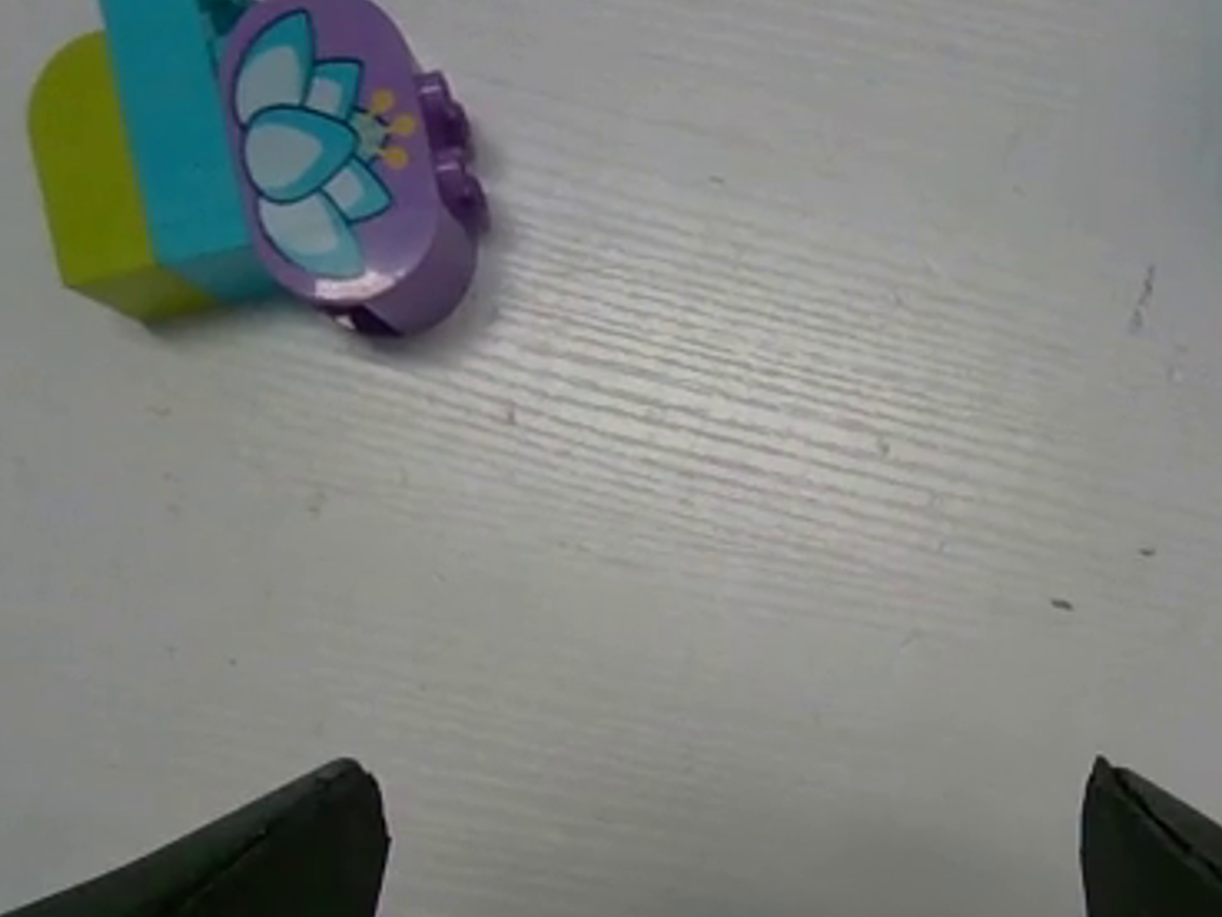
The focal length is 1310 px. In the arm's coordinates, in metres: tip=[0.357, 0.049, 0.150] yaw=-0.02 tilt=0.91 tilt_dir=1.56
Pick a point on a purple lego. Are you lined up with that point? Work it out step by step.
Purple lego: pixel (366, 207)
Where the gripper would land if lowered vertically: (761, 739)
Gap right in the picture ≈ -0.077 m
Gap up in the picture ≈ 0.104 m
Picture right, in the arm's axes = (cos(yaw), sin(yaw)) = (cos(-0.02), sin(-0.02)) = (1.000, -0.020)
Picture up, in the arm's axes = (-sin(yaw), cos(yaw)) = (0.020, 1.000)
Move = gap right * picture right + gap up * picture up = -0.077 * (1.000, -0.020) + 0.104 * (0.020, 1.000) = (-0.075, 0.106) m
Goal = tip + move = (0.357, 0.049) + (-0.075, 0.106) = (0.282, 0.155) m
Length of the move = sqrt((-0.075)^2 + 0.106^2) = 0.130 m
Lined up (within 0.02 m)? 0.130 >= 0.02, so no
